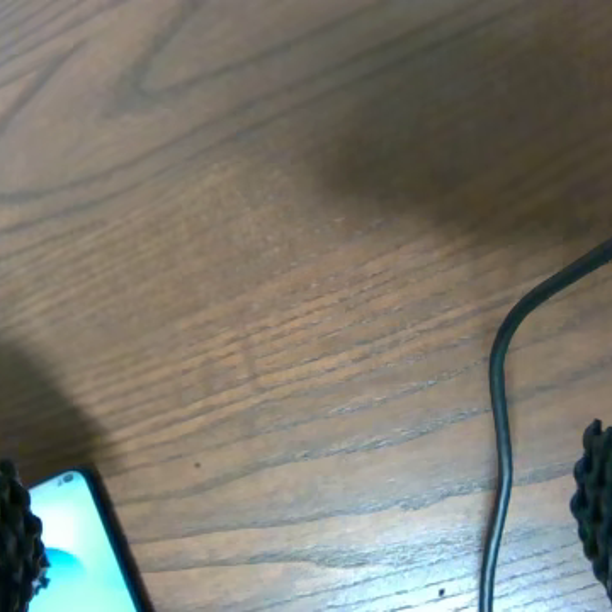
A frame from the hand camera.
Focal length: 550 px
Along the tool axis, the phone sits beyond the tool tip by 103 mm.
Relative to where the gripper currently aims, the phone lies 88 mm to the left and 150 mm down.
